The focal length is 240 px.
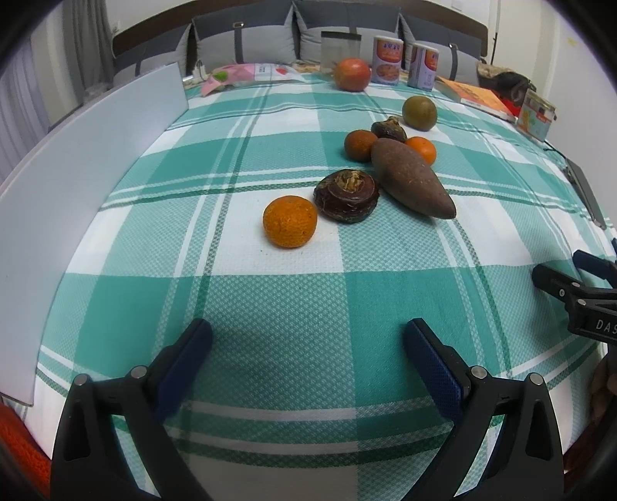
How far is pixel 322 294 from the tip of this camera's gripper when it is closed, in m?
0.019

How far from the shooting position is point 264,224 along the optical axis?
134mm

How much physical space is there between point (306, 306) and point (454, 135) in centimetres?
31.2

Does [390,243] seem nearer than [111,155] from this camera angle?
Yes

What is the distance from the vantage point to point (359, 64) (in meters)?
0.303

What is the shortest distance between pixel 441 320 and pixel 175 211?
7.76 inches

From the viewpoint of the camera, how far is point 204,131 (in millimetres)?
254

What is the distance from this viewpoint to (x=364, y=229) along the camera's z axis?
0.148 metres

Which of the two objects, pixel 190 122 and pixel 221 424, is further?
pixel 190 122

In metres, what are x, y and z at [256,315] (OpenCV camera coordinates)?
(-0.025, 0.031, 0.116)

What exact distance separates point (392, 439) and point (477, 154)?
0.316 meters

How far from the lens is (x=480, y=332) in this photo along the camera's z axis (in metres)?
0.102

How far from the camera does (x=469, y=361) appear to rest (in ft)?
0.308

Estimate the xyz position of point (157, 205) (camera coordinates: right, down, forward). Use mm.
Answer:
(-125, -42, 172)

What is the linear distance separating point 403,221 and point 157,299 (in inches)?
6.57

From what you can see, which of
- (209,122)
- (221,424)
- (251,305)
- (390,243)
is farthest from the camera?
(209,122)

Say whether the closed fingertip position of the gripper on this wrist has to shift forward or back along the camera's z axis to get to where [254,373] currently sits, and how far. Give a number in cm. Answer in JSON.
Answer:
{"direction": "back", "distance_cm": 3.2}

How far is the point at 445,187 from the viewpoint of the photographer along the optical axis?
0.177m

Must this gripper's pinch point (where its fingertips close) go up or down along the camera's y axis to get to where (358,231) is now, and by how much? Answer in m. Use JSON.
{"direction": "up", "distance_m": 0.050}

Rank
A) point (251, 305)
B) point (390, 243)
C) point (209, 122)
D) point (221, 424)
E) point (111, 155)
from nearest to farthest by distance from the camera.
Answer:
point (221, 424)
point (251, 305)
point (390, 243)
point (111, 155)
point (209, 122)

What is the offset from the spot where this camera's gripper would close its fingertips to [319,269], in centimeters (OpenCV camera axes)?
(0.8, -2.7, 0.1)

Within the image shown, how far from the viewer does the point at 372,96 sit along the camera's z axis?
0.334m

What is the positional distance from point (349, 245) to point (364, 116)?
0.221m

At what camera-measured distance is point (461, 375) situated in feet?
0.202

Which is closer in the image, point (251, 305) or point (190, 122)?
point (251, 305)

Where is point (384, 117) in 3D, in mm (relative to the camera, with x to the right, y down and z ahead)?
(106, -182, 267)

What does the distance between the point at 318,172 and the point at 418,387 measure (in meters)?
0.167
